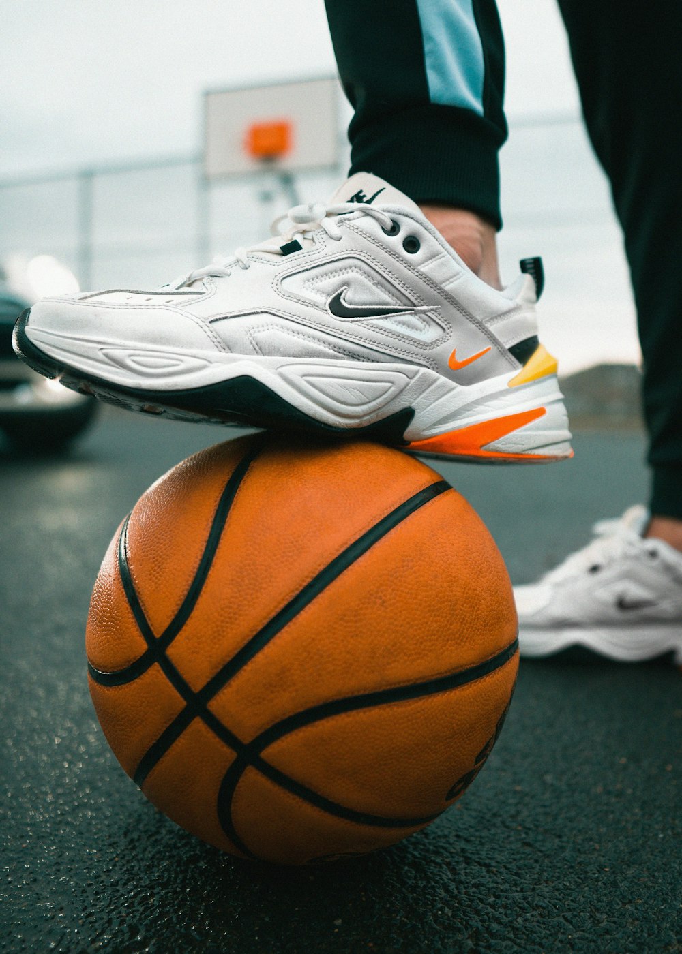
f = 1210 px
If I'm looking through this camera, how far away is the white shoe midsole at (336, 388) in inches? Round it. 26
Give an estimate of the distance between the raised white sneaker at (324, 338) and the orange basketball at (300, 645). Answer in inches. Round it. 7
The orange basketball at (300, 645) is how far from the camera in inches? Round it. 24
